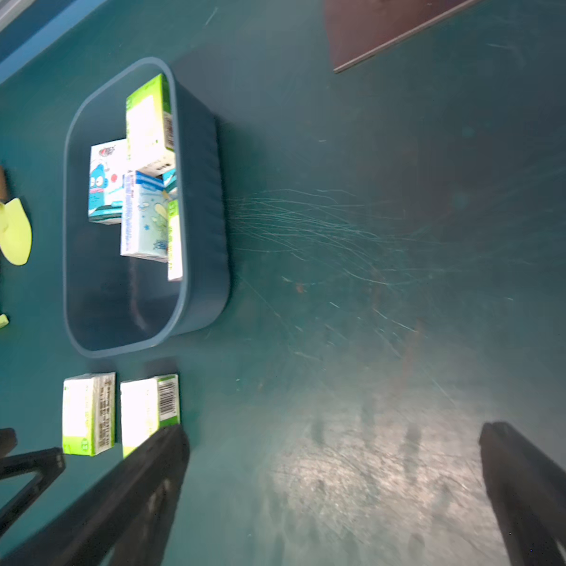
Figure out the distance from the fingertips to the slate-blue storage box near <198, 206>.
22.9 cm
